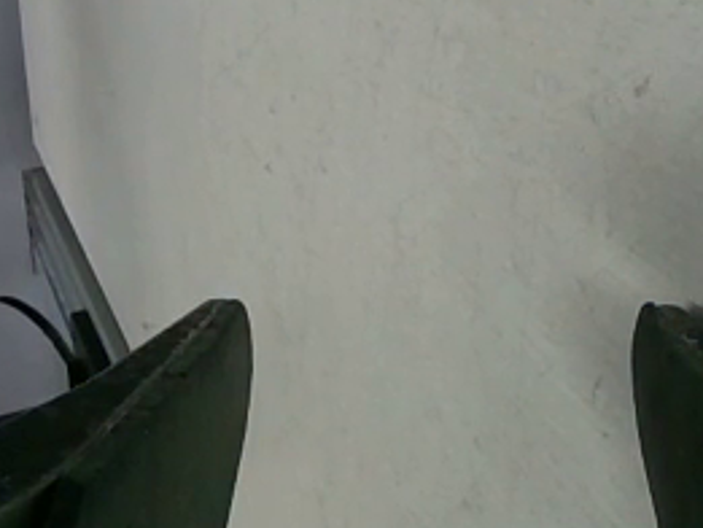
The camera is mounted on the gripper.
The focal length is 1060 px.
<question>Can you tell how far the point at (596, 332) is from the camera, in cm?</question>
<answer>Looks like 16.3 cm.</answer>
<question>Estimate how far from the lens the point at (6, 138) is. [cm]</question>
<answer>Looks like 80.8 cm.</answer>
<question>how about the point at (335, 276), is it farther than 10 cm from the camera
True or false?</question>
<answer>True.</answer>
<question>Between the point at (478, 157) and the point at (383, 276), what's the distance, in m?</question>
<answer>0.055 m or so.</answer>
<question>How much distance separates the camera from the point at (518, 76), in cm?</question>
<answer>The depth is 17.0 cm.</answer>
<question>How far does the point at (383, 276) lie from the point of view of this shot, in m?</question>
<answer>About 0.236 m.</answer>
